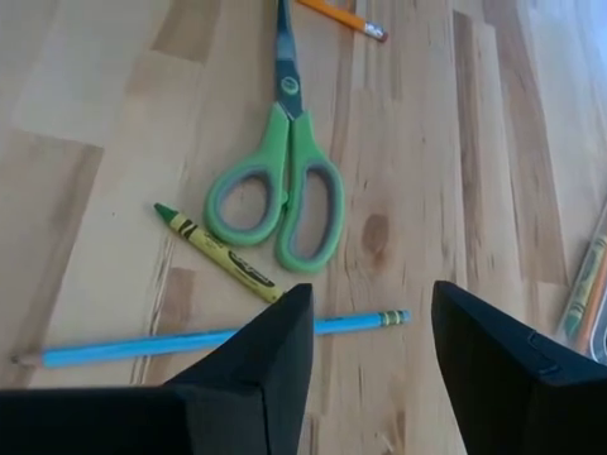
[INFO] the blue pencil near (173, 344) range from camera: 19.3 cm
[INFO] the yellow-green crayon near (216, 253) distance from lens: 21.0 cm
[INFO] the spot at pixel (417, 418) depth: 21.8 cm
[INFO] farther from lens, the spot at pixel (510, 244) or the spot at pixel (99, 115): the spot at pixel (510, 244)
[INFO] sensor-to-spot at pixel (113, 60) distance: 23.4 cm
